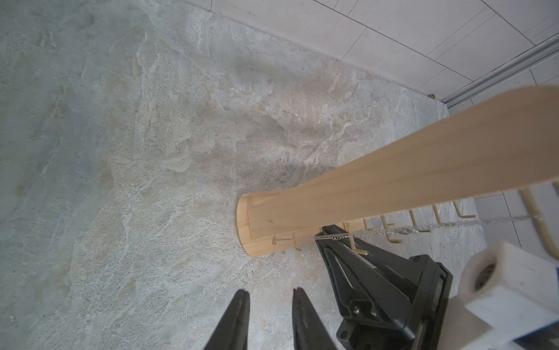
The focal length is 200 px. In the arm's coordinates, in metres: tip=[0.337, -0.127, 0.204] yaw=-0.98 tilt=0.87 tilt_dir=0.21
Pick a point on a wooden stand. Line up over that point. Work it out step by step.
Wooden stand: at (461, 161)
Where the gripper would land: (214, 268)
Gap right in the picture ≈ 0.040 m
Gap up in the picture ≈ 0.045 m
Picture right, in the arm's axes = (cos(yaw), sin(yaw)) = (cos(-0.98), sin(-0.98)) = (0.557, -0.830)
Picture up, in the arm's axes = (-sin(yaw), cos(yaw)) = (0.830, 0.557)
Move = gap right × picture right + gap up × picture up = 0.040 × (0.557, -0.830) + 0.045 × (0.830, 0.557) = (0.060, -0.008) m
New position = tip + move = (0.337, -0.127) + (0.060, -0.008) = (0.397, -0.135) m
Length of the move = √(0.060² + (-0.008)²) = 0.061 m
Lined up before the move (within 0.02 m)? 0.061 ≥ 0.02, so no
